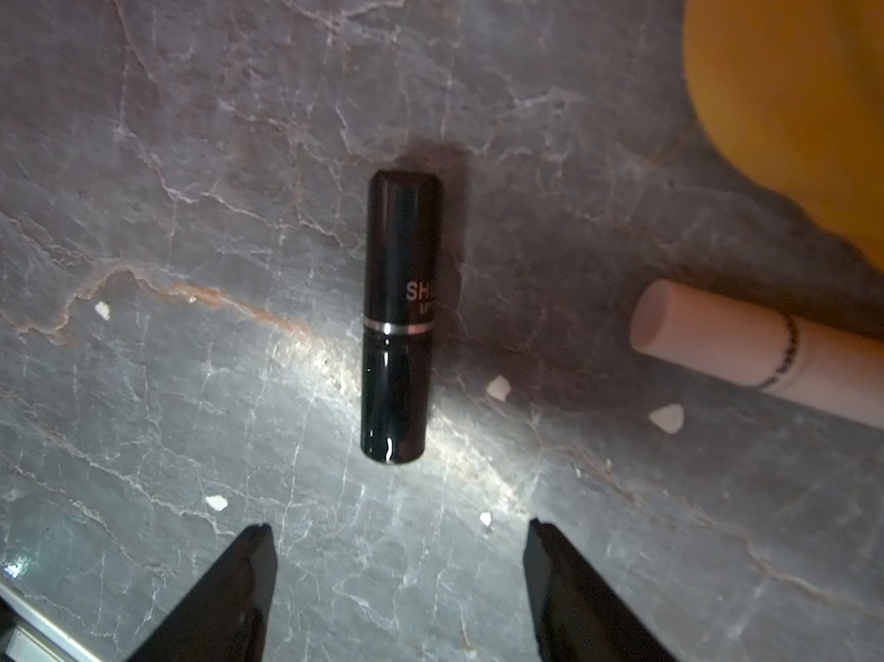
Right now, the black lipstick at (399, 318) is 5 centimeters from the gripper tips.
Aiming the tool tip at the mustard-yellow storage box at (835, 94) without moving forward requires 10 centimeters right and 9 centimeters up.
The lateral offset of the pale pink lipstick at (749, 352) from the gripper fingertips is 8 centimeters right.
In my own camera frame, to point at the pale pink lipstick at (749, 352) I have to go up.
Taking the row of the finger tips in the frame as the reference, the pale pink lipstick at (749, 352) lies above it.
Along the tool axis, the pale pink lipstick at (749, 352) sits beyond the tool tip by 2 centimeters.
